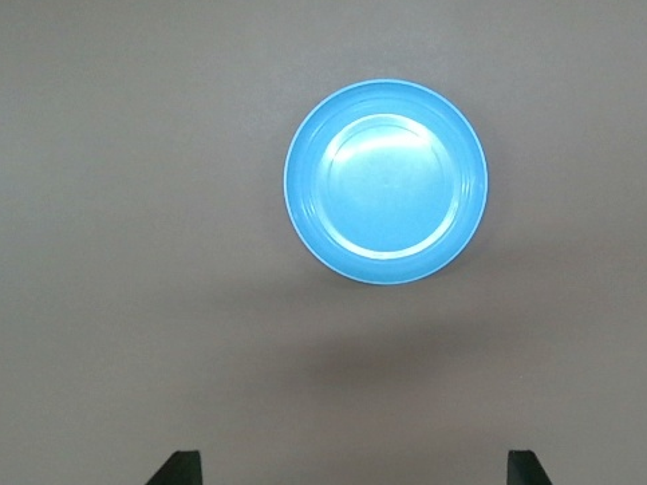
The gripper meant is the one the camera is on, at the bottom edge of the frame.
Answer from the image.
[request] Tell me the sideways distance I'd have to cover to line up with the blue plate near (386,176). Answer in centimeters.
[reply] Right: 0.8 cm.
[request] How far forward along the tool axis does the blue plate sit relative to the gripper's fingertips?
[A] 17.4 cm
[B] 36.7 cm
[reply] B
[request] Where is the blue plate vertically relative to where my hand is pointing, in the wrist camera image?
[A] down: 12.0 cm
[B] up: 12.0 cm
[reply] B
